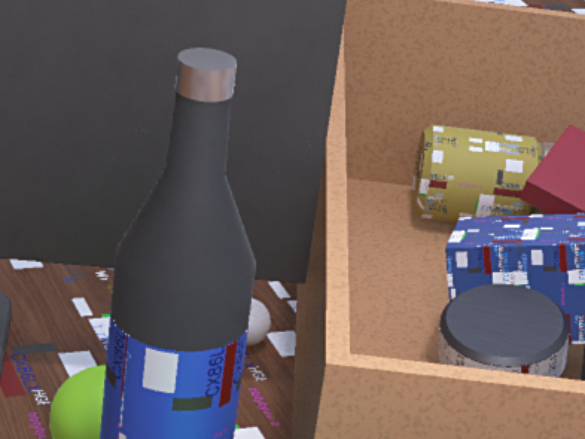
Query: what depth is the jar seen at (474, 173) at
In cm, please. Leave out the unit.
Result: 139.3
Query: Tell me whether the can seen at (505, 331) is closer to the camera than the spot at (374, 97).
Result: Yes
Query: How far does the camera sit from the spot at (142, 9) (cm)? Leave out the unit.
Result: 105.8
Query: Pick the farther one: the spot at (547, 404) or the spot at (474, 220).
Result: spot at (474, 220)
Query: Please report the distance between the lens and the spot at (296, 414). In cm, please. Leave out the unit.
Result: 110.5
